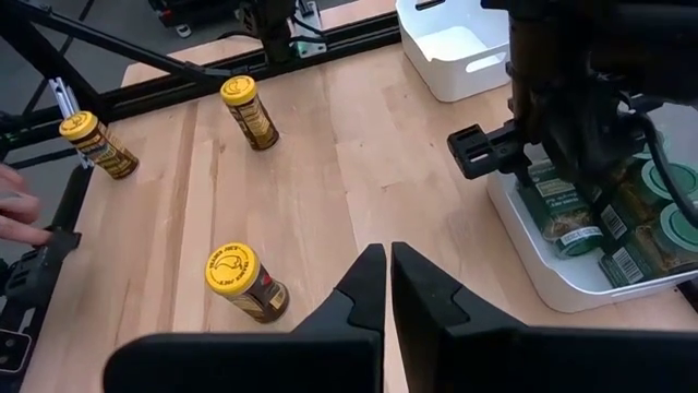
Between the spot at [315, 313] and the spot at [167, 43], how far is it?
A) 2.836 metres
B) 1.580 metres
A
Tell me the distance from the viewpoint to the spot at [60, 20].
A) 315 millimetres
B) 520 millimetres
B
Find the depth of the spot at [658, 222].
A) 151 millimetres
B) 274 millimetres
B
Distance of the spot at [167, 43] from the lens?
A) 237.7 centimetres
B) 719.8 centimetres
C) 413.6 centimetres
A
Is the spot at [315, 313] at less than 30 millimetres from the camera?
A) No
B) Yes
A
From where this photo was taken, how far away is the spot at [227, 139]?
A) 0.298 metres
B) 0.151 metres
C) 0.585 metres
C
